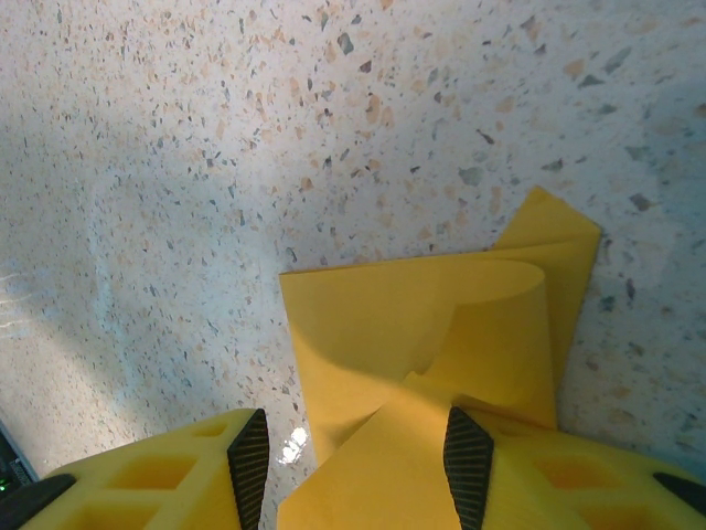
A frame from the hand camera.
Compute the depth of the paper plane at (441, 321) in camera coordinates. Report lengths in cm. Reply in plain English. The paper plane at (441, 321) is at a depth of 8.7 cm.
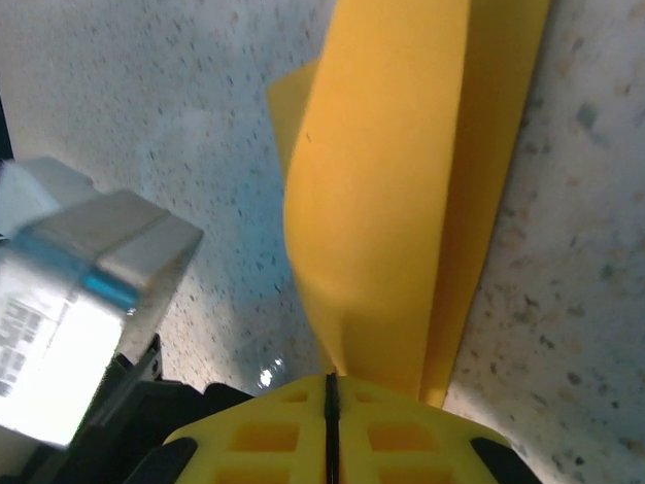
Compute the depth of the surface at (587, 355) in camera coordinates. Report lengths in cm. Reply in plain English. The surface at (587, 355) is at a depth of 7.2 cm.
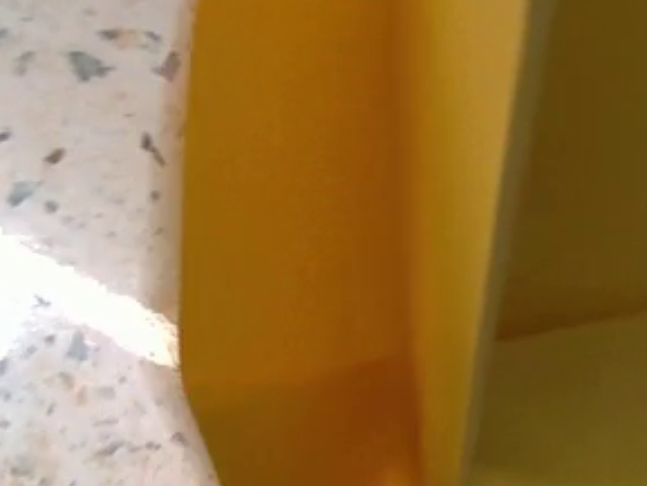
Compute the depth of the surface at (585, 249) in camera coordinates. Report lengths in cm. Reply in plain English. The surface at (585, 249) is at a depth of 10.8 cm.
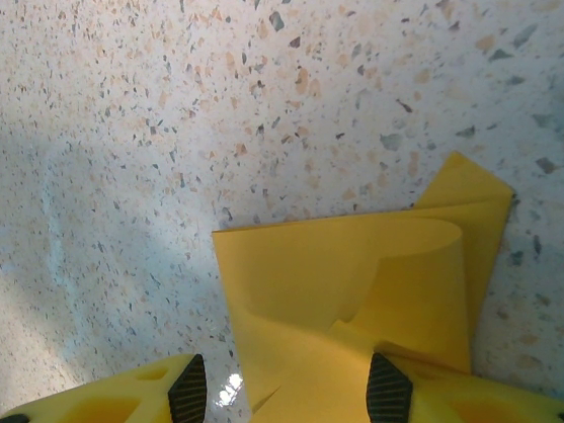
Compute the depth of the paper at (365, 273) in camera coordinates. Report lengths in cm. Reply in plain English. The paper at (365, 273) is at a depth of 8.6 cm.
